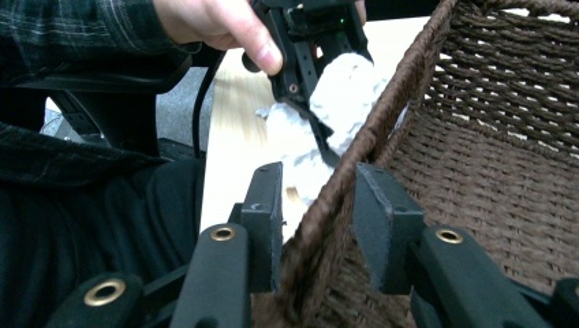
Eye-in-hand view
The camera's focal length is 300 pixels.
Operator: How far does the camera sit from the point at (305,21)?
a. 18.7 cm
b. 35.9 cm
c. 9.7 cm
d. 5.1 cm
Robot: a
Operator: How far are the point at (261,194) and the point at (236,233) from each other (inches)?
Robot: 0.6 in
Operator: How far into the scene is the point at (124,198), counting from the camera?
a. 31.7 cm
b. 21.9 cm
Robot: a
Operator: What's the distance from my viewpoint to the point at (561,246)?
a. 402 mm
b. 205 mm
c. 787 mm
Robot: b
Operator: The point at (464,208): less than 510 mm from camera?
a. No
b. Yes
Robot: b
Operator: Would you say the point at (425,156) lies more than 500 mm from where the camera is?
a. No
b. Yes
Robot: a
